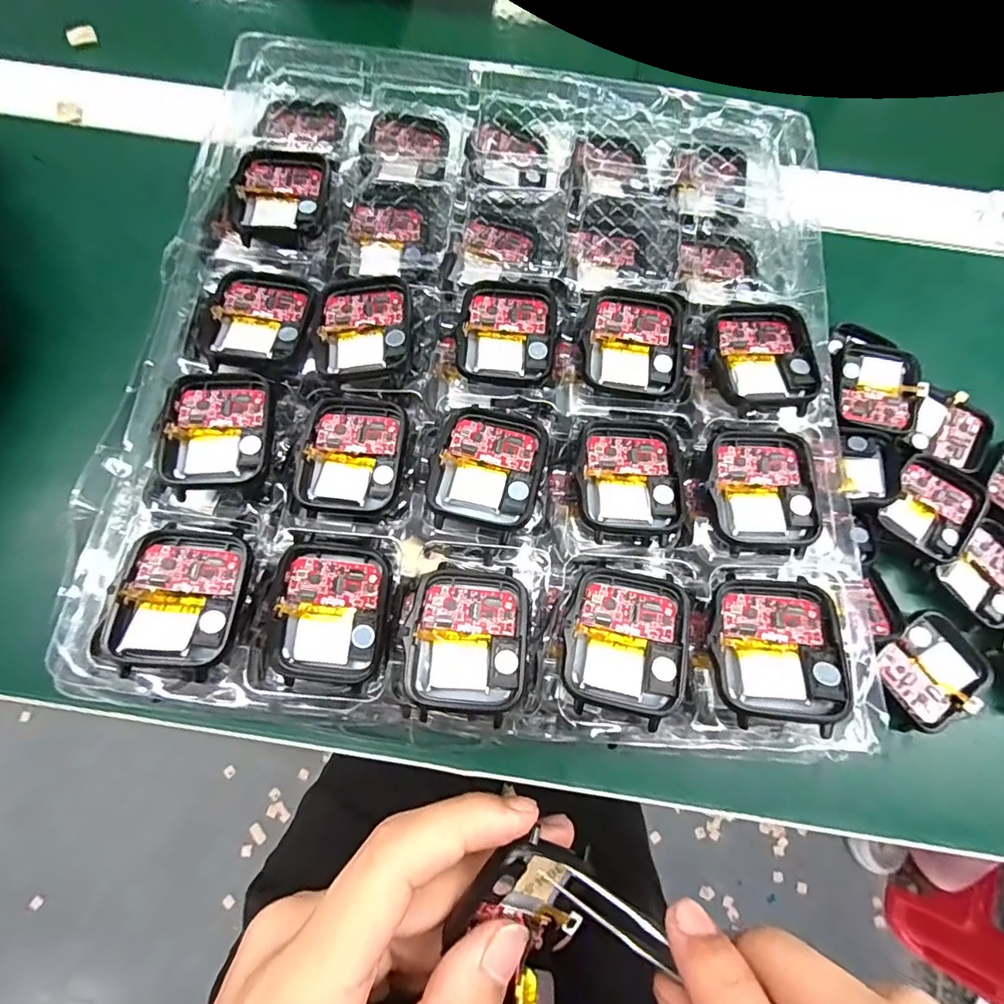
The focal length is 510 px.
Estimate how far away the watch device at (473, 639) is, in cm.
16.2
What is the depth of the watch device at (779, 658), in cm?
16.1
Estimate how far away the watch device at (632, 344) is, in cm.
20.0
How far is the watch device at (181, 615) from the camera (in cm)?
16.3
